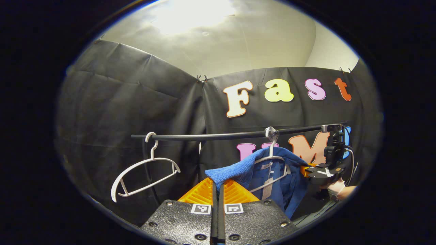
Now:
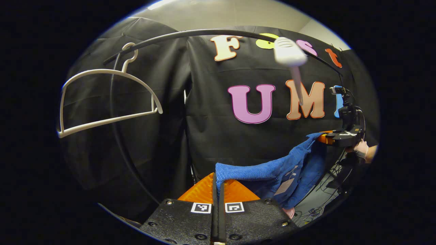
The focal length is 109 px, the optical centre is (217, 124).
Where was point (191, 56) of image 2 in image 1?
[207, 107]
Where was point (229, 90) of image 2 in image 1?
[238, 146]
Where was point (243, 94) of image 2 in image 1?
[249, 151]
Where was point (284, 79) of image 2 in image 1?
[287, 136]
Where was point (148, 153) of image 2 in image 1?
[163, 191]
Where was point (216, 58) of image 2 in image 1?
[227, 114]
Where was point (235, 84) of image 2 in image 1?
[243, 142]
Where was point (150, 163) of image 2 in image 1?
[163, 198]
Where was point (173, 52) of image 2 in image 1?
[190, 104]
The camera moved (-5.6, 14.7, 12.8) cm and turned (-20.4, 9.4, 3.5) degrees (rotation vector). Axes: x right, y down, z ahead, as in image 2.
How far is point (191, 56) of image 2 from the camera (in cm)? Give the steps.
Same point in image 1: (207, 107)
Lens distortion: too large to triangulate
Depth by eye ≈ 69.4 cm
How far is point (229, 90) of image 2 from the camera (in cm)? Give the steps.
Same point in image 1: (238, 146)
Lens distortion: too large to triangulate
Depth by eye ≈ 68.2 cm
